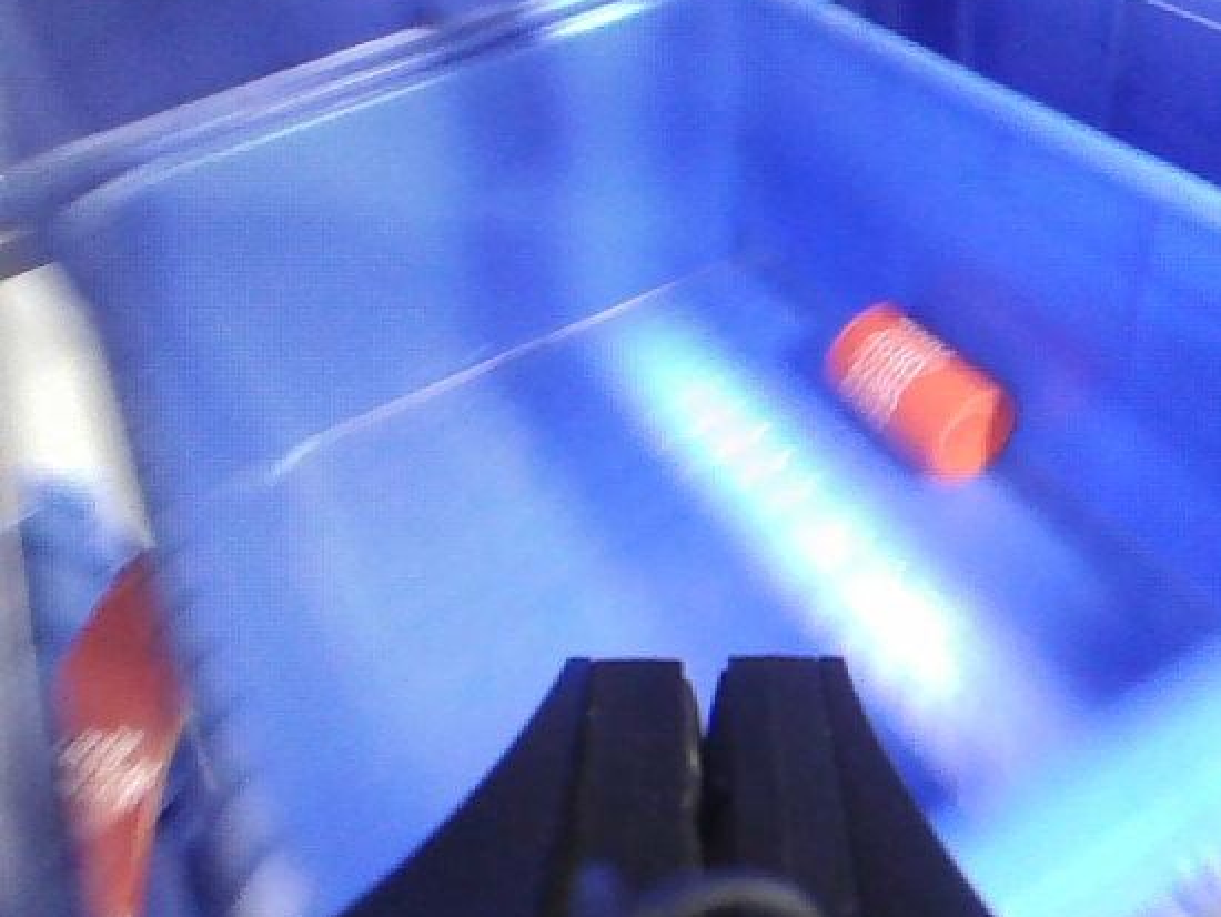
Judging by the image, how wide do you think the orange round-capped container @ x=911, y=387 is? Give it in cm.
Close to 4.7 cm.

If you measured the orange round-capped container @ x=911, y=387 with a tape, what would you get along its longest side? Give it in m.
About 0.087 m.

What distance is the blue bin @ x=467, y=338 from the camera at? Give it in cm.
53.0 cm from the camera.

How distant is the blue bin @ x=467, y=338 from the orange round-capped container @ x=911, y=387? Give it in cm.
Approximately 21.3 cm.

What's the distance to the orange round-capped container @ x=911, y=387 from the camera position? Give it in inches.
18.2 in from the camera.

